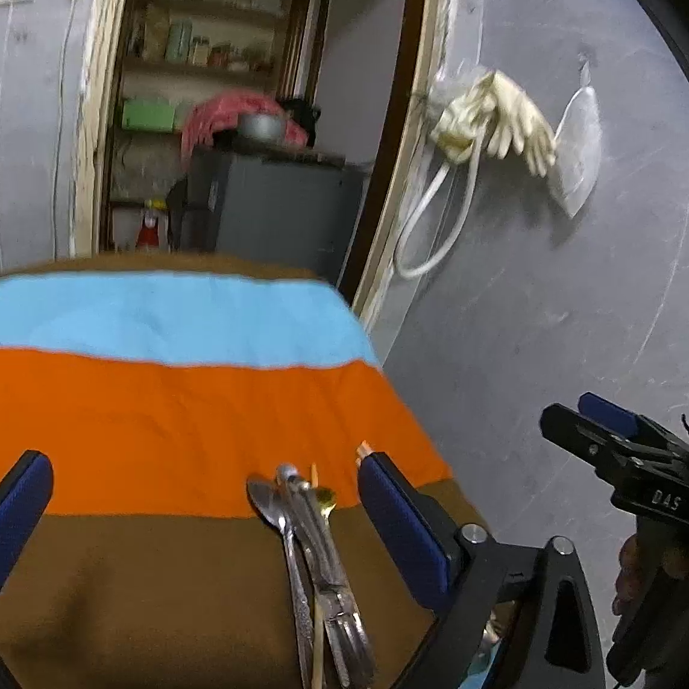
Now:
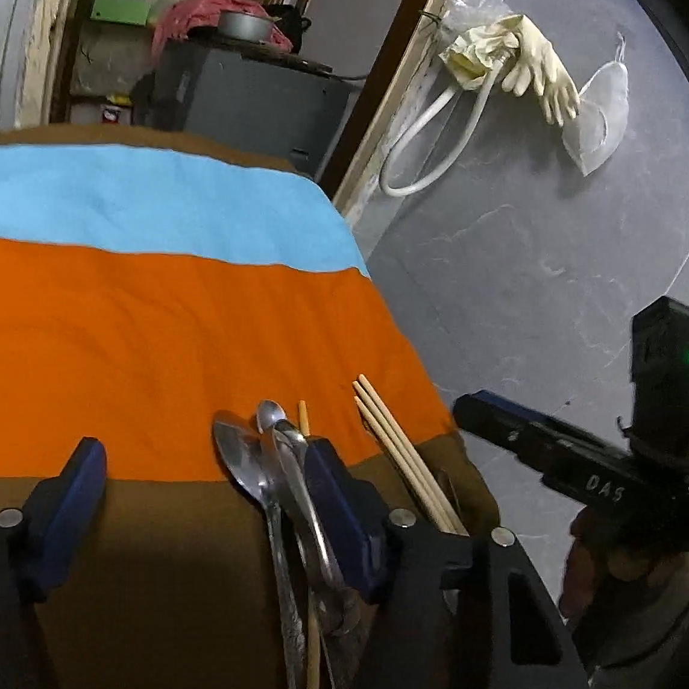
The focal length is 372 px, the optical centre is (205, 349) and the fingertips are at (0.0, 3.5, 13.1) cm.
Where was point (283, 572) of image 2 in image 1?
[295, 576]
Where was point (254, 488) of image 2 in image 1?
[276, 521]
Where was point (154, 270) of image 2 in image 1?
[201, 377]
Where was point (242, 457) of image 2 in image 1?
[269, 502]
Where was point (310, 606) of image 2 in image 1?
[316, 598]
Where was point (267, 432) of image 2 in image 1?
[283, 484]
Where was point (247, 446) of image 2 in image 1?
[272, 494]
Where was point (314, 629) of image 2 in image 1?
[319, 615]
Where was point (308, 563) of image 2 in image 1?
[312, 568]
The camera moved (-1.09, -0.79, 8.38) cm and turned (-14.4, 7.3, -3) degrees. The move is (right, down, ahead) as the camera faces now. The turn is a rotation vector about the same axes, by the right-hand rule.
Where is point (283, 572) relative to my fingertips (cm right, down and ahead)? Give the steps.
Match in image 1: (295, 576)
Lens distortion: too large to triangulate
Depth by eye ≈ 12.8 cm
Right of the camera ≈ 3.1 cm
Down from the camera ≈ 9.0 cm
From the fingertips = (right, down, depth) − fingertips = (3.1, 9.0, 12.8) − (0.0, 3.5, 13.1) = (3.1, 5.5, -0.3) cm
Between the fingers? no
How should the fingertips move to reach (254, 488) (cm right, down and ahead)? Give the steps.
Match in image 1: (276, 521)
Lens distortion: too large to triangulate
Depth by eye ≈ 15.1 cm
Right of the camera ≈ 2.1 cm
Down from the camera ≈ 6.0 cm
From the fingertips = (right, down, depth) − fingertips = (2.1, 6.0, 15.1) − (0.0, 3.5, 13.1) = (2.1, 2.5, 2.0) cm
Between the fingers? no
